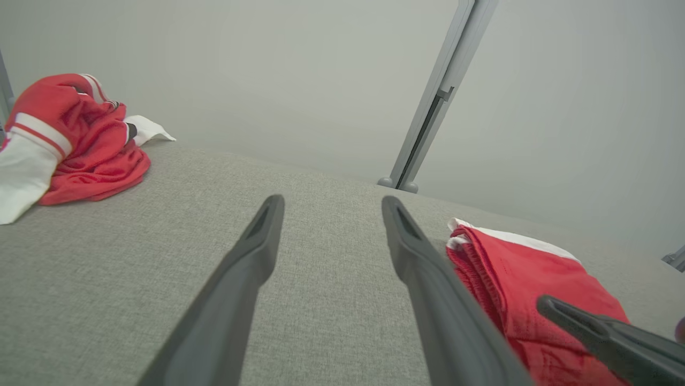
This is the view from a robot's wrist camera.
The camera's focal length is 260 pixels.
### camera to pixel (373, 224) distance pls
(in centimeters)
about 30.6 cm

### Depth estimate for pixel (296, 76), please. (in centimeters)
about 58.8 cm

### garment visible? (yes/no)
yes

